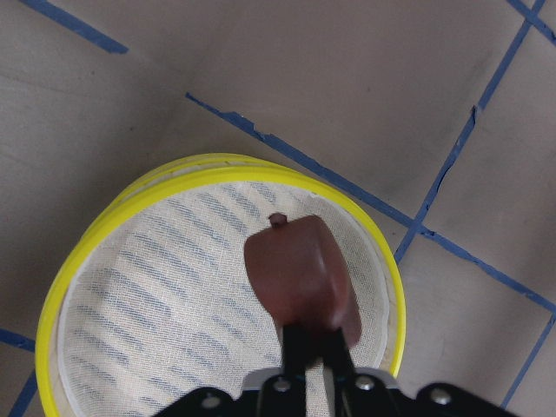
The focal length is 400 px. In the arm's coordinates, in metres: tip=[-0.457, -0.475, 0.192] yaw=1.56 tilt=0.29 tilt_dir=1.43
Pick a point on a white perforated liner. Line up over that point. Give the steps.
White perforated liner: at (162, 317)
Going straight down, the gripper lands at: (250, 272)
Gap right in the image ≈ -0.059 m
Gap up in the image ≈ -0.024 m
Image right, in the arm's axes = (cos(yaw), sin(yaw)) = (cos(1.56), sin(1.56)) = (0.011, 1.000)
Image up, in the arm's axes = (-sin(yaw), cos(yaw)) = (-1.000, 0.011)
Move = gap right × image right + gap up × image up = -0.059 × (0.011, 1.000) + (-0.024) × (-1.000, 0.011) = (0.023, -0.059) m
Target = tip + move = (-0.457, -0.475) + (0.023, -0.059) = (-0.434, -0.534) m
Distance to move = √(0.023² + (-0.059)²) = 0.063 m
Lined up before the move (within 0.02 m)? 0.063 ≥ 0.02, so no
